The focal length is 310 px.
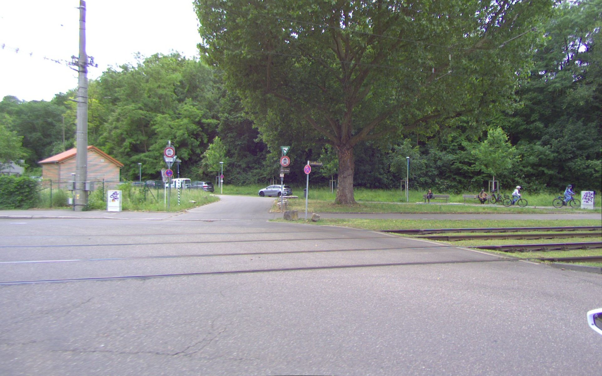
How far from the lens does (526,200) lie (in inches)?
956

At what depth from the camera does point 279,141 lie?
965 inches

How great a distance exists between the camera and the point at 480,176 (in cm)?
3549

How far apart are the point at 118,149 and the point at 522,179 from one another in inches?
2373

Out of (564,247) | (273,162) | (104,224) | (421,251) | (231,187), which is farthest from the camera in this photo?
(231,187)

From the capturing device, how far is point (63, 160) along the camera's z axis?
30783mm

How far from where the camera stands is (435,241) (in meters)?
8.56

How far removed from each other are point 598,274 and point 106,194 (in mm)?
22649

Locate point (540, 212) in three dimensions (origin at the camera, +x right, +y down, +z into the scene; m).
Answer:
(13.75, 1.26, 17.88)

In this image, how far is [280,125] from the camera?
74.4 ft

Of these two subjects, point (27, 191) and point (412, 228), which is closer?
point (412, 228)

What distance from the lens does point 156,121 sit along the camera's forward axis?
4968 cm

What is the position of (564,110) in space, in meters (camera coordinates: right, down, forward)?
(29.29, -8.57, 34.56)

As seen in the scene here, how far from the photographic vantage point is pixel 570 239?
951 cm

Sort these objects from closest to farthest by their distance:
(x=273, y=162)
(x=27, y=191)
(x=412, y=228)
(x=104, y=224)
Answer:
(x=104, y=224), (x=412, y=228), (x=27, y=191), (x=273, y=162)

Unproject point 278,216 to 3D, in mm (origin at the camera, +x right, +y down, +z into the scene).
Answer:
(-1190, 1222, 14651)

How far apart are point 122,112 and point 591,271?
227 feet

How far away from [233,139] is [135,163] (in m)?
19.8

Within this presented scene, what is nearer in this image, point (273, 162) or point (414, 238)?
point (414, 238)

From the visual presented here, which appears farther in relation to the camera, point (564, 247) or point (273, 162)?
point (273, 162)

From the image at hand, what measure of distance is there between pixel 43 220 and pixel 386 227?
41.8 ft

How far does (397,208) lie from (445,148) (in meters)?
24.8

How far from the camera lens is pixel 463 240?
30.1 ft
